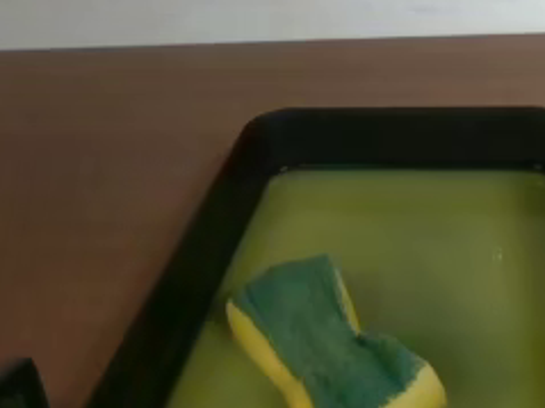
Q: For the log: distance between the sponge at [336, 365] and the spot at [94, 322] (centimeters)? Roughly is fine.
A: 14 cm
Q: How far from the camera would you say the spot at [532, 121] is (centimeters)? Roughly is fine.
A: 39 cm
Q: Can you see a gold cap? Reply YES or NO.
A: NO
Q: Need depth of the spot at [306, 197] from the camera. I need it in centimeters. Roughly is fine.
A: 44 cm
